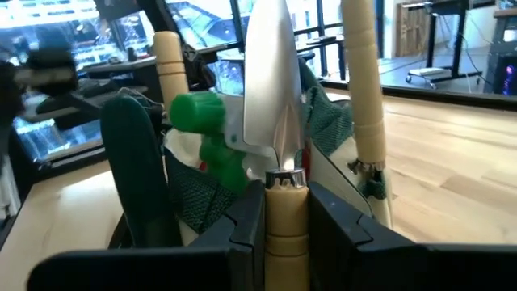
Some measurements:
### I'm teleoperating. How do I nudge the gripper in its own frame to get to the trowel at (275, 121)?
left: 0.006 metres, up: 0.028 metres, forward: 0.003 metres

